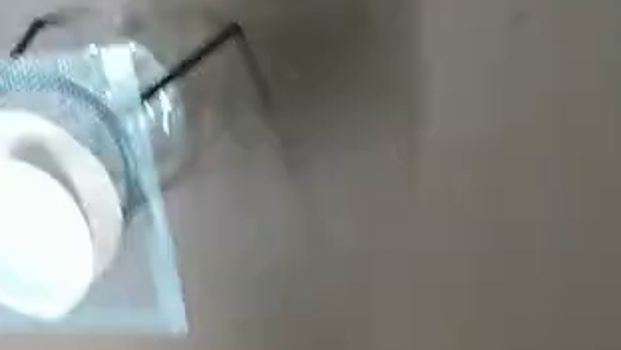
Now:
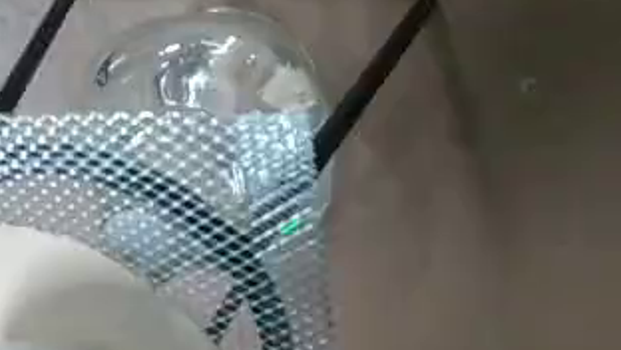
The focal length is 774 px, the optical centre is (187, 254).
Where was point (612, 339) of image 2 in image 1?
[366, 230]
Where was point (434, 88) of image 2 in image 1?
[245, 76]
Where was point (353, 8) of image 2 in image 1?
[196, 32]
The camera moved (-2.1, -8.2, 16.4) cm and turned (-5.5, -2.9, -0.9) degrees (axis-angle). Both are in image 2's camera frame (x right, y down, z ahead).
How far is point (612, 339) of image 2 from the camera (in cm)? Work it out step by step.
Match in image 1: (366, 230)
Lens distortion: small
Without the rotation = (366, 230) rotated by (5.5, 2.9, 0.9) degrees = (410, 158)
Shift in x = 410 - 612 = -202 px
Pixels from centre = 410 - 187 = 223 px
Depth = (focal length * move right - pixels from centre * move ahead) / shift = (774 * (-2.1) - 223 * 16.4) / (-202) = (-1625.4 - 3657.2) / (-202) = -5282.6 / (-202) = 26.2 cm
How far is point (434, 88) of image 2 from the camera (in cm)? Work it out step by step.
Match in image 1: (245, 76)
Lens distortion: small
Without the rotation = (245, 76) rotated by (5.5, 2.9, 0.9) degrees = (290, -4)
Shift in x = 290 - 434 = -144 px
Pixels from centre = 290 - 187 = 103 px
Depth = (focal length * move right - pixels from centre * move ahead) / shift = (774 * (-2.1) - 103 * 16.4) / (-144) = (-1625.4 - 1689.2) / (-144) = -3314.6 / (-144) = 23.0 cm
